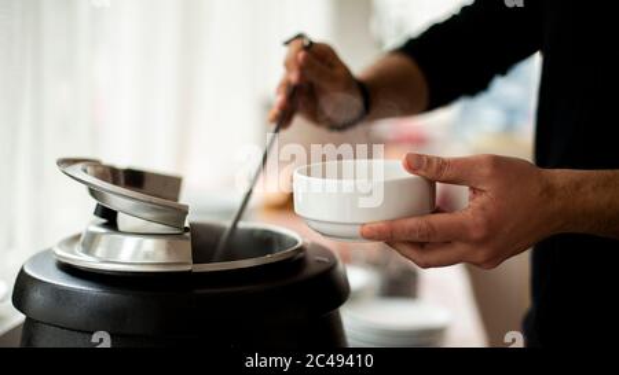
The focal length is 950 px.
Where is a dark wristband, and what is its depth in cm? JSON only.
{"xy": [362, 113], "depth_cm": 111.3}
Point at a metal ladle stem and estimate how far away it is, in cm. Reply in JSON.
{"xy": [263, 162], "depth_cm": 94.9}
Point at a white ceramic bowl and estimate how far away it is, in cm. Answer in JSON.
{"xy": [358, 195], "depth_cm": 73.5}
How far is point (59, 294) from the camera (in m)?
0.728
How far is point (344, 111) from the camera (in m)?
1.101
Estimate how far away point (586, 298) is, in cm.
103.5
